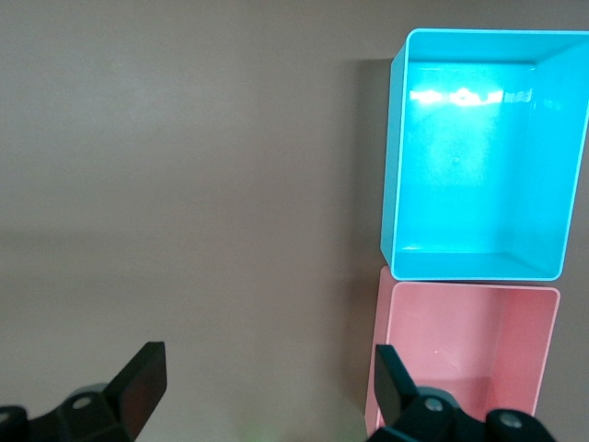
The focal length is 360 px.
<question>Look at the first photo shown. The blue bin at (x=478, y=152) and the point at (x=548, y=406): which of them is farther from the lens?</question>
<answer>The point at (x=548, y=406) is the farther one.</answer>
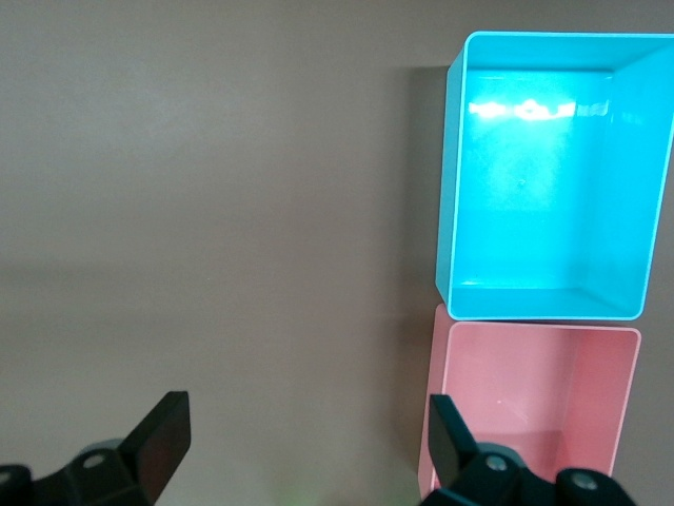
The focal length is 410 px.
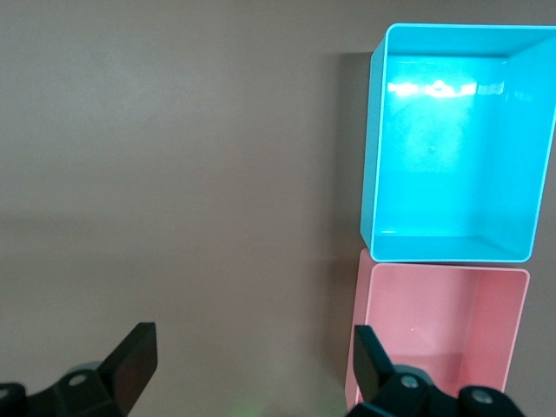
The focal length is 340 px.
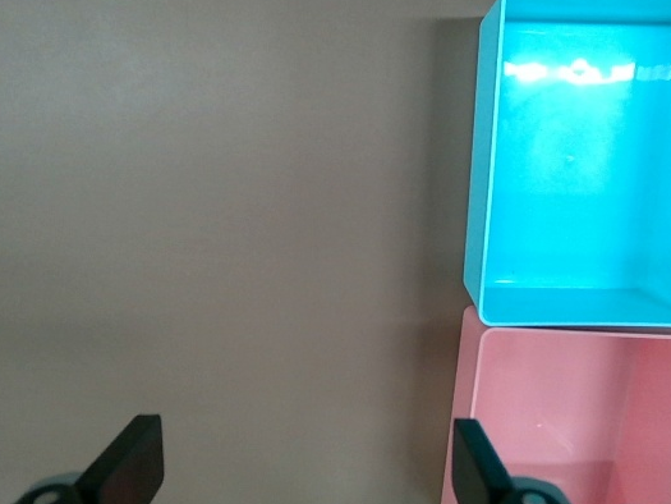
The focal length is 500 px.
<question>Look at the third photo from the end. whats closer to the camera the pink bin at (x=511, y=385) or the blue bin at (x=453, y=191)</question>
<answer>The nearer one is the blue bin.</answer>
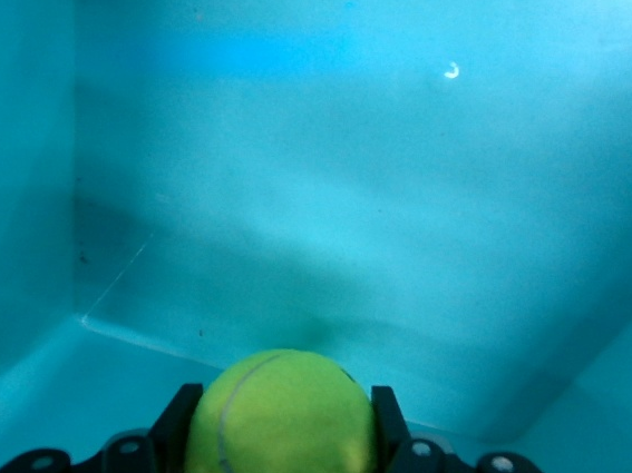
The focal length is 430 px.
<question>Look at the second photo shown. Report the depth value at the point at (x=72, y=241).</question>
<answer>The point at (x=72, y=241) sits about 56.5 cm away.</answer>
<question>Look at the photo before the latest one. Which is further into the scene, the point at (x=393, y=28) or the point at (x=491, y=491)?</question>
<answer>Probably the point at (x=393, y=28).</answer>
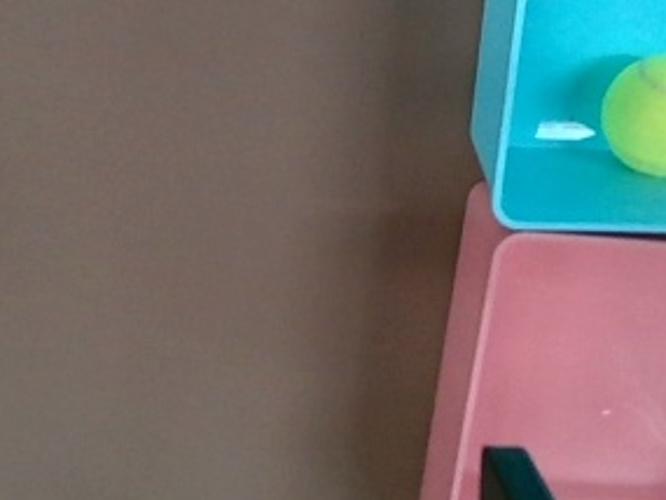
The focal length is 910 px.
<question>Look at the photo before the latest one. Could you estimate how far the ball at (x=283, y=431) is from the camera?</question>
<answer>Roughly 12.0 cm from the viewpoint.</answer>
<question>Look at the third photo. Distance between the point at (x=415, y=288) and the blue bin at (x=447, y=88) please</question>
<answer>I'd say 34.8 cm.</answer>
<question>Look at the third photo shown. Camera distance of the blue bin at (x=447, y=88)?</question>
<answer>It's about 54.0 cm away.</answer>
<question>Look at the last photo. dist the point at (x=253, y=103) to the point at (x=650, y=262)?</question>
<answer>I'd say 26.7 cm.</answer>
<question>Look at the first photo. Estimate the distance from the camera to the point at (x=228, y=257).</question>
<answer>Approximately 58.5 cm.</answer>
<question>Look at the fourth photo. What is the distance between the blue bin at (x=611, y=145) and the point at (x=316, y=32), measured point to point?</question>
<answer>approx 35.3 cm</answer>
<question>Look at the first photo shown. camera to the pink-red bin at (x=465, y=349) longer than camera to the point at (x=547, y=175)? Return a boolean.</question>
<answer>True</answer>
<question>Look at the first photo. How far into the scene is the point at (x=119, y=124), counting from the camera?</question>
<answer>The point at (x=119, y=124) sits about 53.9 cm away.</answer>
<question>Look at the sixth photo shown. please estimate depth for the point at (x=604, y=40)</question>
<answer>I'd estimate 52.1 cm.</answer>
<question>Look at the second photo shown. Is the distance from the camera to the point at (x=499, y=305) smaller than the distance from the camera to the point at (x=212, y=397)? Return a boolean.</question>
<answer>True</answer>
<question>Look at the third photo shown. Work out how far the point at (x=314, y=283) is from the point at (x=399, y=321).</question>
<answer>~17.6 cm</answer>
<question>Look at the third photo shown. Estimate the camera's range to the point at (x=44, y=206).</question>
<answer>That's 56.8 cm.</answer>
